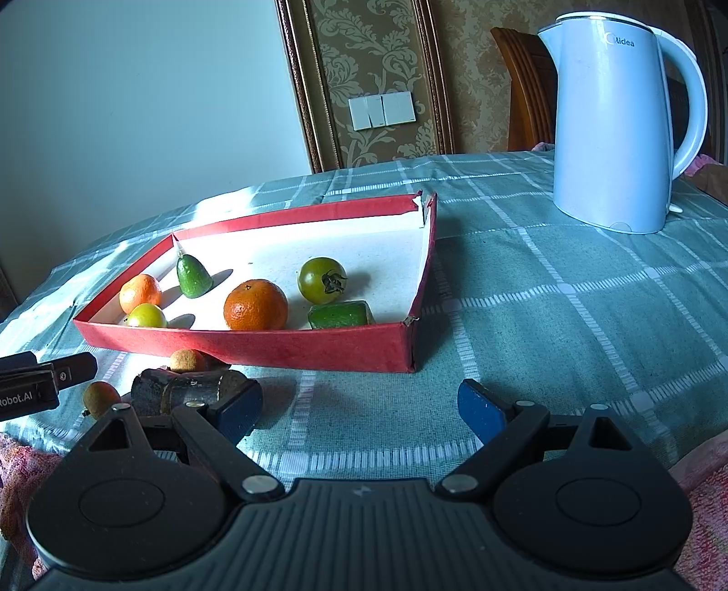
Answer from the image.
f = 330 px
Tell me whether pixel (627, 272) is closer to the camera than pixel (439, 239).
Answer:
yes
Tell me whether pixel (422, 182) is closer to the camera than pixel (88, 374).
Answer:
no
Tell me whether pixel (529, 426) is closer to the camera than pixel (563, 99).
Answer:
yes
